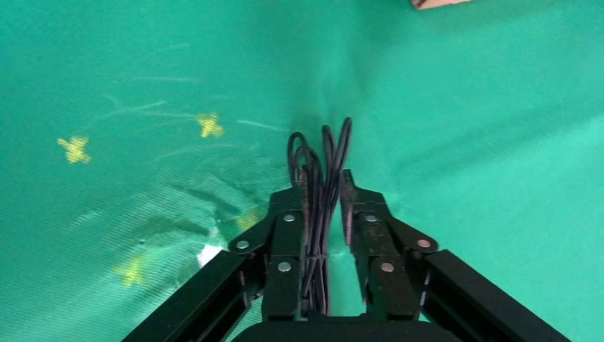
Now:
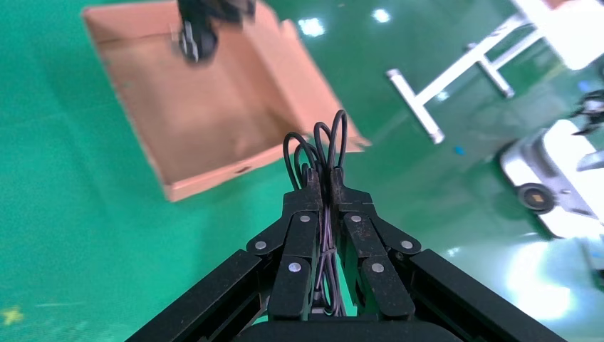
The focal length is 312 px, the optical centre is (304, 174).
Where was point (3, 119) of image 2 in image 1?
out of view
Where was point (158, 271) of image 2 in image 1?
[381, 108]
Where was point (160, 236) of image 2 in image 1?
[385, 57]
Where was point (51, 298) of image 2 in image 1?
[243, 112]
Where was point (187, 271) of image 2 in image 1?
[420, 119]
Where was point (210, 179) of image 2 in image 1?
out of view
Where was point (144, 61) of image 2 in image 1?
out of view
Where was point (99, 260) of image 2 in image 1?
[303, 71]
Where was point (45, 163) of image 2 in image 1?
out of view
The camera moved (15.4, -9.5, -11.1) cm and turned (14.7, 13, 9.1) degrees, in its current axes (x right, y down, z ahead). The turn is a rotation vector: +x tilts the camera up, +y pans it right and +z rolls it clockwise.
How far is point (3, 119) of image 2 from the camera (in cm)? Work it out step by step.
In image 1: out of view, so can't triangulate
Depth by eye ~ 32.4 cm
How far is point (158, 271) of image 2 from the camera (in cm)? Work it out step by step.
In image 1: (381, 108)
Lens distortion: small
Corrected for the turn = (381, 108) rotated by (-14.7, -13, -9.1) degrees = (303, 184)
Parallax in x = 303 - 158 = 145 px
Pixels from centre = 303 - 304 = -1 px
Depth = (focal length * move right - pixels from centre * move ahead) / parallax = (312 * 15.4 - (-1) * (-11.1)) / 145 = (4804.8 - 11.1) / 145 = 4793.7 / 145 = 33.1 cm
